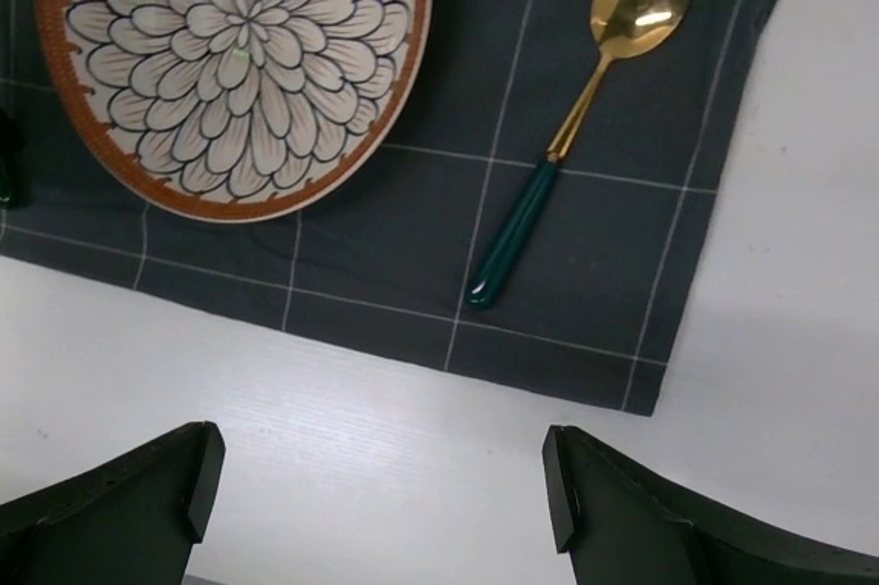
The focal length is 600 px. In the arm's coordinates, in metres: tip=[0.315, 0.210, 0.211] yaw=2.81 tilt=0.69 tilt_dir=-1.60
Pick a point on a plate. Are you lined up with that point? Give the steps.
Plate: at (231, 110)
Spot straight below the gripper: (476, 326)
Error right in the image ~ -0.136 m
Error up in the image ~ 0.115 m
Image right, in the arm's axes = (cos(yaw), sin(yaw)) = (cos(2.81), sin(2.81)) = (-0.946, 0.326)
Image up, in the arm's axes = (-sin(yaw), cos(yaw)) = (-0.326, -0.946)
Move = error right * image right + error up * image up = -0.136 * (-0.946, 0.326) + 0.115 * (-0.326, -0.946) = (0.091, -0.153) m
Target = tip + move = (0.315, 0.210) + (0.091, -0.153) = (0.406, 0.057) m
Distance to move = sqrt(0.091**2 + (-0.153)**2) = 0.178 m
Lined up (within 0.02 m)? 0.178 >= 0.02, so no
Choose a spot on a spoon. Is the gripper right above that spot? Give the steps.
Spoon: at (629, 29)
Spot straight below the gripper: (476, 326)
Error right in the image ~ 0.068 m
Error up in the image ~ 0.144 m
Image right, in the arm's axes = (cos(yaw), sin(yaw)) = (cos(2.81), sin(2.81)) = (-0.946, 0.326)
Image up, in the arm's axes = (-sin(yaw), cos(yaw)) = (-0.326, -0.946)
Move = error right * image right + error up * image up = 0.068 * (-0.946, 0.326) + 0.144 * (-0.326, -0.946) = (-0.111, -0.114) m
Target = tip + move = (0.315, 0.210) + (-0.111, -0.114) = (0.204, 0.096) m
Distance to move = sqrt((-0.111)**2 + (-0.114)**2) = 0.159 m
Lined up (within 0.02 m)? 0.159 >= 0.02, so no
